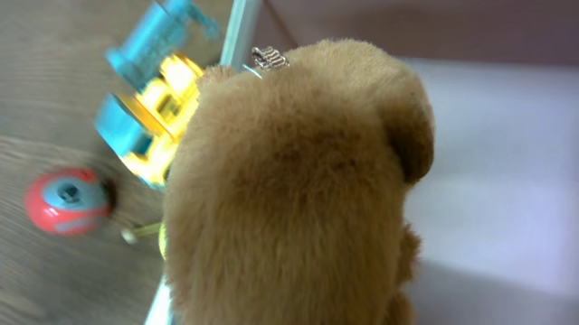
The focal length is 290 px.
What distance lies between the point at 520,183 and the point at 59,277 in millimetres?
395

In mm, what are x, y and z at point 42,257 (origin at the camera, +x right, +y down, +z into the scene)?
(-254, 100, 301)

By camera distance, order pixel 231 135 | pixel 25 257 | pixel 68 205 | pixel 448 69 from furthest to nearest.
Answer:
1. pixel 25 257
2. pixel 68 205
3. pixel 448 69
4. pixel 231 135

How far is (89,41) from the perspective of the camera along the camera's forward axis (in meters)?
0.316

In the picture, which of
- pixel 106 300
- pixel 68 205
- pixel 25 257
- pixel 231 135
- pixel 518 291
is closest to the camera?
pixel 231 135

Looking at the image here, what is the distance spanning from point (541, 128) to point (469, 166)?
0.141 ft

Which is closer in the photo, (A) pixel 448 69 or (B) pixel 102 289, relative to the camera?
(A) pixel 448 69

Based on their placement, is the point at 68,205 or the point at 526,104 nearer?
the point at 526,104

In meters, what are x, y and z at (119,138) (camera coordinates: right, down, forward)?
(-0.109, -0.015, 0.190)

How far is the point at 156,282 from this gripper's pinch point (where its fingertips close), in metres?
0.202

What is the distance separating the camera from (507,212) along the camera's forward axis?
16.8 centimetres

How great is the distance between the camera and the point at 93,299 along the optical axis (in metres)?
0.270

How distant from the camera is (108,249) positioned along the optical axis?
271 millimetres

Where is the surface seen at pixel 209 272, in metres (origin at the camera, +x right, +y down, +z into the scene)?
(-0.015, 0.021, 0.055)

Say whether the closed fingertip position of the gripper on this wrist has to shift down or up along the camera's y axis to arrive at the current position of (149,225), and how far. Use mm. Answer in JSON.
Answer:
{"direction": "down", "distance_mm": 22}

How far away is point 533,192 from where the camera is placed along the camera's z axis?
164 millimetres

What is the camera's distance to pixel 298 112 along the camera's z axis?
6.3 cm

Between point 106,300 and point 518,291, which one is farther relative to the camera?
point 106,300

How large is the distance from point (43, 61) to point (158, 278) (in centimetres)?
29.3

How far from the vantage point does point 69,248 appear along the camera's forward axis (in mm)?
289

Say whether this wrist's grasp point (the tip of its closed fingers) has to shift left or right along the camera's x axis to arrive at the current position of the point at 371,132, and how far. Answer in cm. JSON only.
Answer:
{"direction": "right", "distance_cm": 1.8}

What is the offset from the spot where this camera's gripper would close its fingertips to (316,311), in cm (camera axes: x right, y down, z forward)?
(0.6, -0.6, -3.8)

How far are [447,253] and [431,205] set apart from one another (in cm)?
3.0

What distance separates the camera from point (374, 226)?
2.25 inches

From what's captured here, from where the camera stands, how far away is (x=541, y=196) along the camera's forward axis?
163mm

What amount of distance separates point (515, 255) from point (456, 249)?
29 millimetres

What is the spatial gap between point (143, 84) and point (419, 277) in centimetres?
21.6
